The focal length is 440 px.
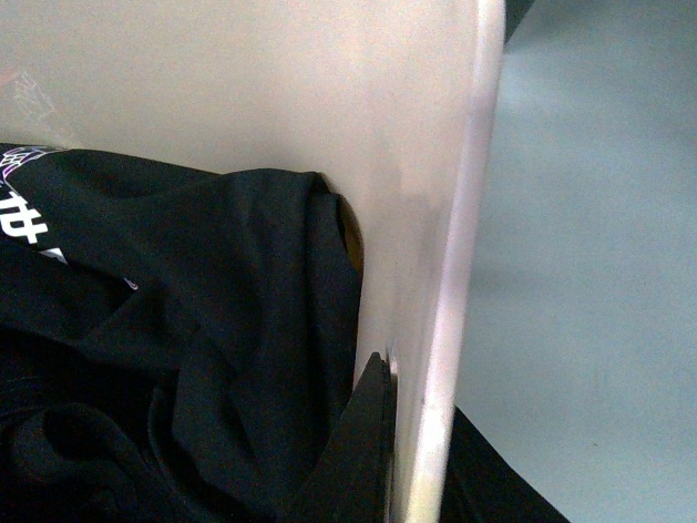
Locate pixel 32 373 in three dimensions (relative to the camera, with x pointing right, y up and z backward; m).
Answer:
(-0.149, -0.053, -0.206)

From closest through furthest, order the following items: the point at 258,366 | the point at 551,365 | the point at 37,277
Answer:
the point at 258,366 → the point at 37,277 → the point at 551,365

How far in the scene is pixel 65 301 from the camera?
0.766ft

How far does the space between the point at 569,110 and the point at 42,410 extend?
0.394 m

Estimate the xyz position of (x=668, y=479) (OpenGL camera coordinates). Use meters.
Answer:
(0.227, -0.154, -0.309)

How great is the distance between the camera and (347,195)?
197 mm

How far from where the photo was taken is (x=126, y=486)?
19.5 centimetres

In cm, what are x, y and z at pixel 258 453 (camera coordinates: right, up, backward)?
(-3.4, -7.4, -16.7)

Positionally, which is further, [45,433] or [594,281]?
[594,281]

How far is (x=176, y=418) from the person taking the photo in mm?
185

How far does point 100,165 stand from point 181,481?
6.41 inches

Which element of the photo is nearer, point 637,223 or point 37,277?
point 37,277

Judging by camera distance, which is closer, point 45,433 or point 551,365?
point 45,433

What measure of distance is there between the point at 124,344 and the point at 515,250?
26.6 cm

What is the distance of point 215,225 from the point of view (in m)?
0.207

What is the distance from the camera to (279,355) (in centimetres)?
17.5

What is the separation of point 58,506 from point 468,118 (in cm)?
23.2

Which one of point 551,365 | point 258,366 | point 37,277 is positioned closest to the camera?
point 258,366

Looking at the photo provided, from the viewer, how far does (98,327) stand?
219 millimetres

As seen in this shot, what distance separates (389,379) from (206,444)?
0.118m

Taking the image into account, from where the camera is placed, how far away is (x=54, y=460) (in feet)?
0.601

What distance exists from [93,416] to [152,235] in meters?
0.084

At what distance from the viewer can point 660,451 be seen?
0.312m
